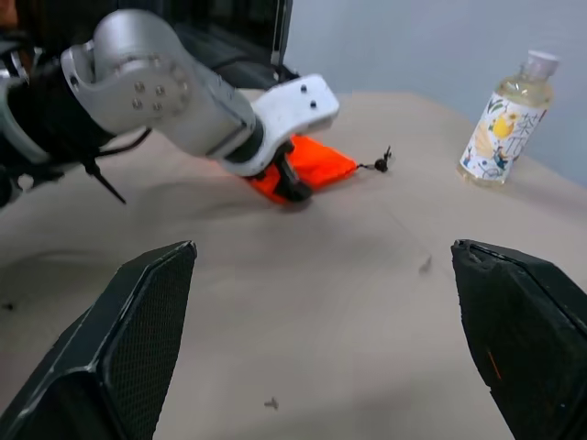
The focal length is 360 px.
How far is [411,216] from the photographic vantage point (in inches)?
16.55

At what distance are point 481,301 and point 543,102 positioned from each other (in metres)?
0.473

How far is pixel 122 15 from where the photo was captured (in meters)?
0.224

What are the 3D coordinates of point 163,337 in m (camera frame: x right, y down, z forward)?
(-0.027, 0.025, 0.076)

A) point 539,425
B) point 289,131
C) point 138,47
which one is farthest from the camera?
point 289,131

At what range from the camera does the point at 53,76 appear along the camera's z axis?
0.763 feet

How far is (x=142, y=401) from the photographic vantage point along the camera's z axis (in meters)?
0.065

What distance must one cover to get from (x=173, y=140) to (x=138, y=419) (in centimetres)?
24.8

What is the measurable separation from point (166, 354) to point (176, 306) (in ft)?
0.038

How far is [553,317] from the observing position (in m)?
0.062

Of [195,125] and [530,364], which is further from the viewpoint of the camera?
[195,125]

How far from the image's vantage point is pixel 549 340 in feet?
0.202

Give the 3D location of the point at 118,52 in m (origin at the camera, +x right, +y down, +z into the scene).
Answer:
(-0.105, -0.102, 0.216)

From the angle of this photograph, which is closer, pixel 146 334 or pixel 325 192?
pixel 146 334

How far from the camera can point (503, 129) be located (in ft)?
1.508

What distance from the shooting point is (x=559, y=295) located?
0.065 m

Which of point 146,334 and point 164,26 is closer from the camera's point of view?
point 146,334

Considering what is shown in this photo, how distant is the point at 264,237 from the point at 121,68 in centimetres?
18.8

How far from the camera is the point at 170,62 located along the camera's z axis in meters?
0.227

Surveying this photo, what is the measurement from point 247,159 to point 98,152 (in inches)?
4.82

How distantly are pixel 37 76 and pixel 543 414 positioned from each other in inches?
11.96

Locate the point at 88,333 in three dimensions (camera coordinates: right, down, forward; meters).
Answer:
(-0.034, 0.019, 0.060)

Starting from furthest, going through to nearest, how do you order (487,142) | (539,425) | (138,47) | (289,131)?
(487,142)
(289,131)
(138,47)
(539,425)
